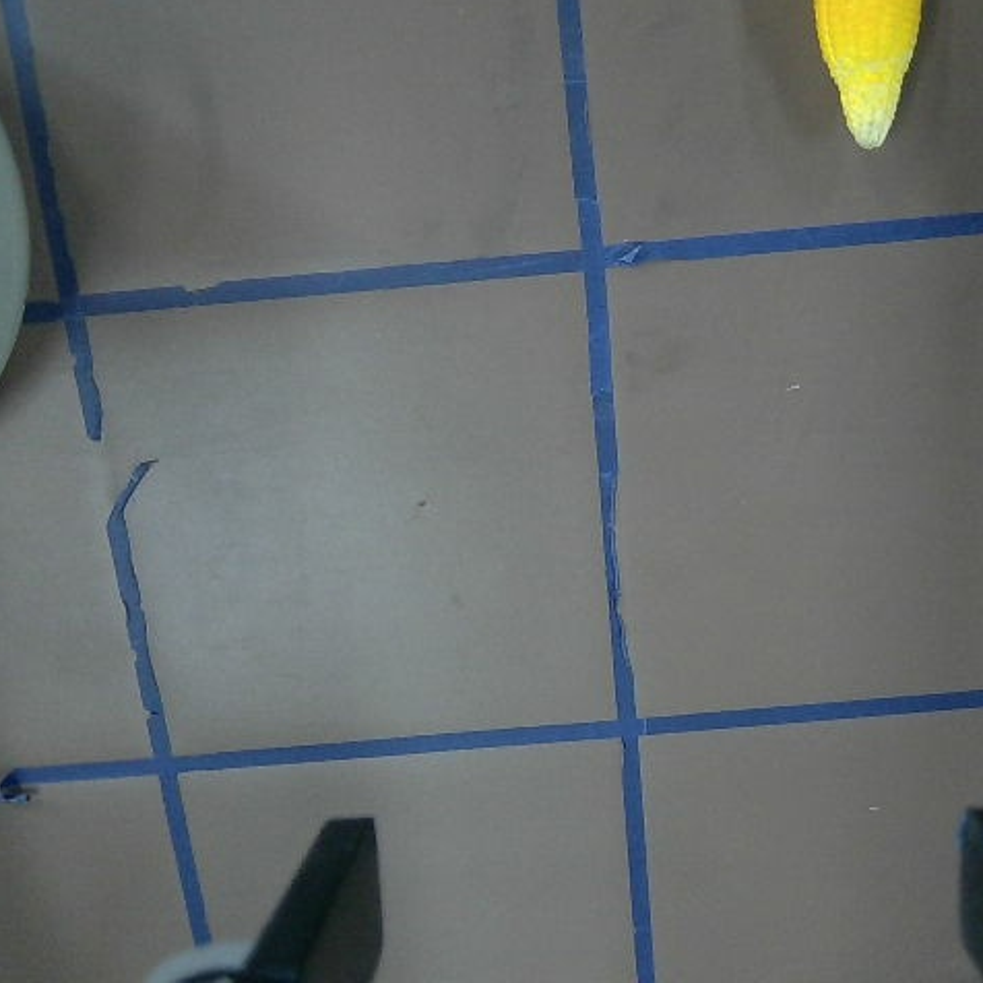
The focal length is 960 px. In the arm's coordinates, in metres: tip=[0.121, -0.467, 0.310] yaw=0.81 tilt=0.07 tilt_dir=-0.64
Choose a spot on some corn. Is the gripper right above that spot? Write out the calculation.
Corn: at (866, 27)
Spot straight below the gripper: (616, 496)
Error right in the picture ~ 0.102 m
Error up in the picture ~ 0.198 m
Picture right, in the arm's axes = (cos(yaw), sin(yaw)) = (cos(0.81), sin(0.81)) = (0.689, 0.724)
Picture up, in the arm's axes = (-sin(yaw), cos(yaw)) = (-0.724, 0.689)
Move = error right * picture right + error up * picture up = 0.102 * (0.689, 0.724) + 0.198 * (-0.724, 0.689) = (-0.073, 0.210) m
New position = tip + move = (0.121, -0.467) + (-0.073, 0.210) = (0.048, -0.257) m
Distance to move = sqrt((-0.073)**2 + 0.210**2) = 0.222 m
Lined up (within 0.02 m)? 0.222 >= 0.02, so no
